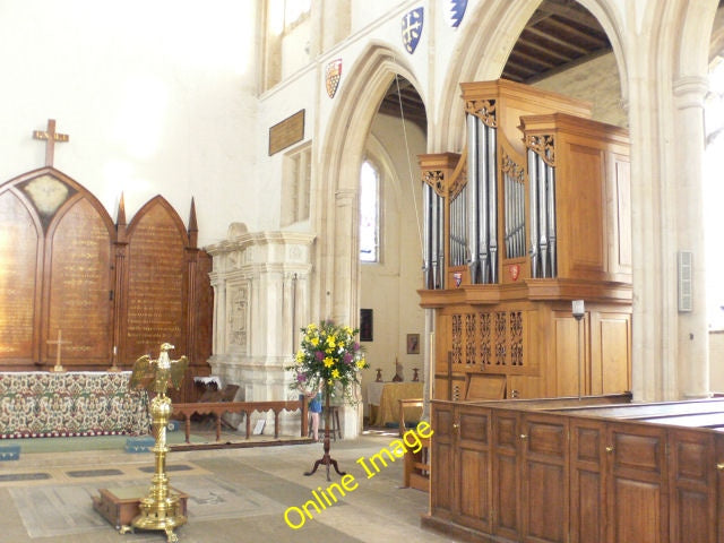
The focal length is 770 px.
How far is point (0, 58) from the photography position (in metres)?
11.6

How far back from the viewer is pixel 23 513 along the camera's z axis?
566cm

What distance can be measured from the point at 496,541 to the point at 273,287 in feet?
21.5

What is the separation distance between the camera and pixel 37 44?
1189 cm

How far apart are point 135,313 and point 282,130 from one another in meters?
3.79

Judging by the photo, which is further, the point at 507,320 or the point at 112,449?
the point at 112,449

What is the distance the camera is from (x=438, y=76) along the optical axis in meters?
9.36

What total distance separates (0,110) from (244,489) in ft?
25.6

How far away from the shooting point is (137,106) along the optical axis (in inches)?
493

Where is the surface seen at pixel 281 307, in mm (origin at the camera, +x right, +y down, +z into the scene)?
(-1132, 499, 10812)

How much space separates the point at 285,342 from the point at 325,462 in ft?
12.1

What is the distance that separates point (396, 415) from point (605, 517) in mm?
9158

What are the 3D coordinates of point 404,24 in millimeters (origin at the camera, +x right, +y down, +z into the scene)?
(550, -3206, 10023)

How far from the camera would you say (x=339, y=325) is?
36.5ft

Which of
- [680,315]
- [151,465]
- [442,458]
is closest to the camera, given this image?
[442,458]

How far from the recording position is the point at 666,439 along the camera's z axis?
3801mm

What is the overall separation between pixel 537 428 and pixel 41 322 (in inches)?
357

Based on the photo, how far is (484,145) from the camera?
24.6 ft

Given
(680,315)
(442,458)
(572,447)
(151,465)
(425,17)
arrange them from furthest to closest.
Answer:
(425,17)
(151,465)
(680,315)
(442,458)
(572,447)

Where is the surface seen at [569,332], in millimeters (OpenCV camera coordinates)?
(1816, 529, 6762)

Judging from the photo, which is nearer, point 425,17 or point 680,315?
point 680,315

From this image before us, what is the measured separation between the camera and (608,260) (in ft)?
22.8

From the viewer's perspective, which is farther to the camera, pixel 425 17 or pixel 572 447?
pixel 425 17
